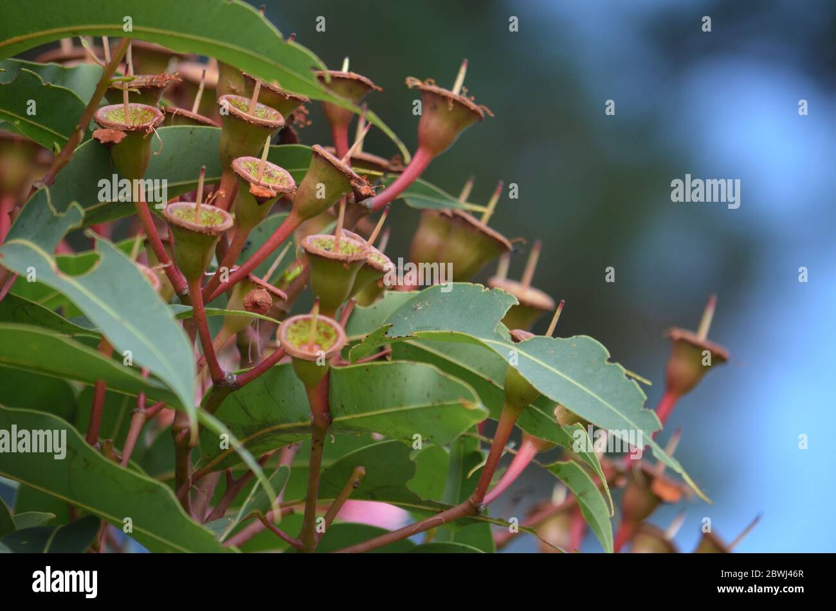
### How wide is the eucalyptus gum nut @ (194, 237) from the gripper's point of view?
Roughly 1.4 cm.

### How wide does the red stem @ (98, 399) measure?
Roughly 0.2 cm.

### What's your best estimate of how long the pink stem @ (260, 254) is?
Estimated 2.5 cm.

